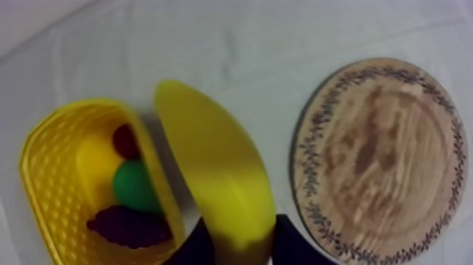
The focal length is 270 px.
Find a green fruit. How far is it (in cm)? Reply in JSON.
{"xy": [134, 185], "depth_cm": 32.1}
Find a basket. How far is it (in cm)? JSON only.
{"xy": [40, 144], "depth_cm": 28.2}
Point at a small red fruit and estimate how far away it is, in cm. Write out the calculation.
Pixel: (125, 139)
Edge pixels: (119, 126), (129, 159)
Size in pixels = √((129 - 119)² + (159 - 126)²) = 34 px
Physical size ≈ 4.4 cm
Depth = focal length × physical size / size in pixels = 270 × 4.4 / 34 = 34.9 cm
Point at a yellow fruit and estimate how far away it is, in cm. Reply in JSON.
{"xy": [95, 162], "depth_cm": 35.8}
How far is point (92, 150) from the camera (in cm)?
35.5
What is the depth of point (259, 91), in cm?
35.4
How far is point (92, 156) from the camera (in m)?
0.36
